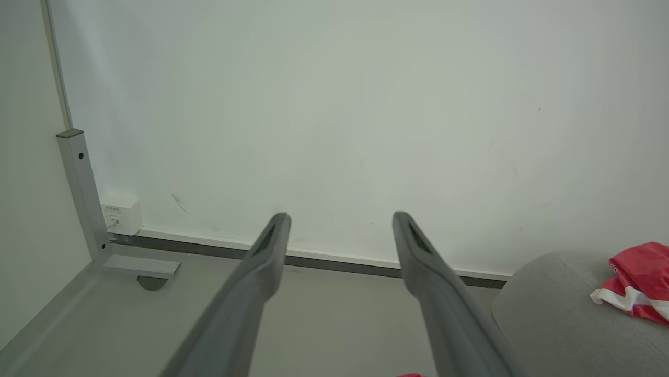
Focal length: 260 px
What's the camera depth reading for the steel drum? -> I'd need a view that shows the steel drum, and this one doesn't.
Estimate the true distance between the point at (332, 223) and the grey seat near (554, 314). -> 53.3 cm
